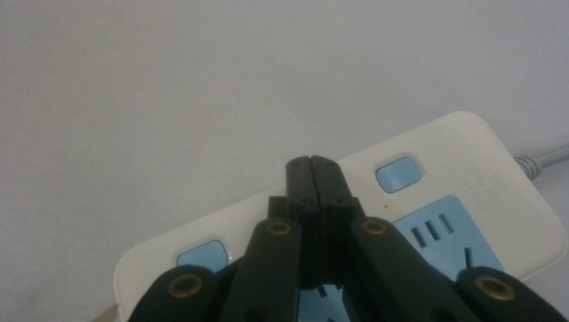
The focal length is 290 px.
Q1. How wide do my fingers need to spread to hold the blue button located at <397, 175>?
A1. 0.4 in

